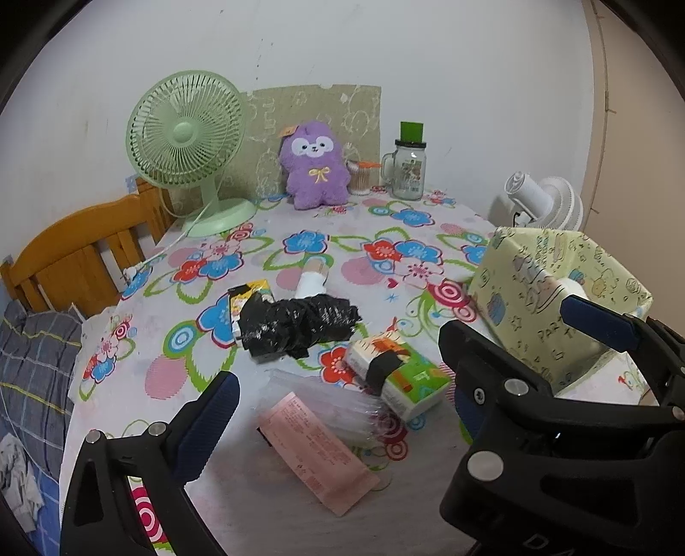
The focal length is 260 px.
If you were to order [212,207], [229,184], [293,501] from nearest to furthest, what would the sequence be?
[293,501] < [212,207] < [229,184]

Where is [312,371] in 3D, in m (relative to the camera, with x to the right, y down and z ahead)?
(-0.029, 0.065, 0.227)

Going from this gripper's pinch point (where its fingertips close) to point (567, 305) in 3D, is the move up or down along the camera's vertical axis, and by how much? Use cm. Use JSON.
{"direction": "up", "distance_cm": 3.1}

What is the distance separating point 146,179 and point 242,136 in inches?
7.46

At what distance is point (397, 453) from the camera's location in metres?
0.167

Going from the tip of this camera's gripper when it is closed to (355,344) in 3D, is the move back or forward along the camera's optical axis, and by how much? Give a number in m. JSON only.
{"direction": "forward", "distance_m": 0.070}

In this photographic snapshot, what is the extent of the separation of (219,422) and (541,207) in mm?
911

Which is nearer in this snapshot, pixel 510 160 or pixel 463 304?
pixel 463 304

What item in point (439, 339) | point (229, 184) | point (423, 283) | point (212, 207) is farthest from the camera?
point (229, 184)

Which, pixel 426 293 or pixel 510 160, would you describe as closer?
pixel 426 293

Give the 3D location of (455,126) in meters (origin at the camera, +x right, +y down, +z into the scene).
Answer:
(0.322, -0.507, 0.602)

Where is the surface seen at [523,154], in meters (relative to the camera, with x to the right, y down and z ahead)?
(0.648, -0.529, 0.689)

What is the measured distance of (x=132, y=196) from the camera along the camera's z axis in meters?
0.463

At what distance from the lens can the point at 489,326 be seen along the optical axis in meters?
0.262

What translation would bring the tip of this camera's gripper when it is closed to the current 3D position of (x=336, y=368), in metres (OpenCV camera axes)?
(-0.007, 0.027, 0.099)

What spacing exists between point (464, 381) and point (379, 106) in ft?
2.284

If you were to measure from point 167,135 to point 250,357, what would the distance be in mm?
372

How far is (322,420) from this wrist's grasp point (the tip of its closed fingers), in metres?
0.086

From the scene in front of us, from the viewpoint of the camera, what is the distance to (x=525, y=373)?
6.3cm

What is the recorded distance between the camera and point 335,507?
0.134 meters

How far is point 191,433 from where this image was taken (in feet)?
0.228

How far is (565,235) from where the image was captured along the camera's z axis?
0.807 ft

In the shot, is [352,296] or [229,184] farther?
[229,184]

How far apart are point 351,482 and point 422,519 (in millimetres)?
58

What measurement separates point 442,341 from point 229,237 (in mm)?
447

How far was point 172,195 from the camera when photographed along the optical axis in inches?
21.21

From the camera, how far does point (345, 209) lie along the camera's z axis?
525mm
